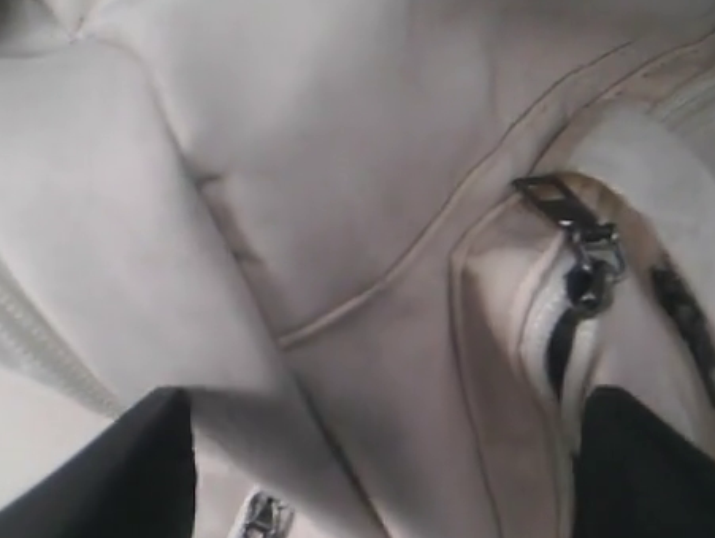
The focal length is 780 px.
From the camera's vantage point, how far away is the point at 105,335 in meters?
0.123

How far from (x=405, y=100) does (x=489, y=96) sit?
0.94 inches

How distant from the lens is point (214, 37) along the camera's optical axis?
4.67 inches

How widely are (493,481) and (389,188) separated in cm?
6.0

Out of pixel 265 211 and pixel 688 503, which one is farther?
pixel 265 211

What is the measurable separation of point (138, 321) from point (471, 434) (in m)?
0.063

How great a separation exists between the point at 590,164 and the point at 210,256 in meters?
0.081

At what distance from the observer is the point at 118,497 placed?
91 mm

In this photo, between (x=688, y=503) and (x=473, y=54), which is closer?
(x=688, y=503)

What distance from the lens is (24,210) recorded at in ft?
0.401

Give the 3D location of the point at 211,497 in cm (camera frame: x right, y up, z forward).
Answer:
(-3.4, -5.3, 18.6)

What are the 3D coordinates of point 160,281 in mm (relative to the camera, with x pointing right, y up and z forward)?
(-29, -2, 118)

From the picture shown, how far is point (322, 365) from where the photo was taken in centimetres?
12.8

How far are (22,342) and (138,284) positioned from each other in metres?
0.023

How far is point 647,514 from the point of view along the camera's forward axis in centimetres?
9.5

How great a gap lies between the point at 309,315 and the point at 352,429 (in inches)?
0.85

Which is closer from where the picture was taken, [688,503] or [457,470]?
[688,503]

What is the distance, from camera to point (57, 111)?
12.3 cm

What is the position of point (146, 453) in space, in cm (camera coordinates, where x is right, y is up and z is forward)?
(-2.6, -2.3, 9.9)

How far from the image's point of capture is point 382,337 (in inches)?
5.20

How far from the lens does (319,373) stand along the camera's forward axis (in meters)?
0.128
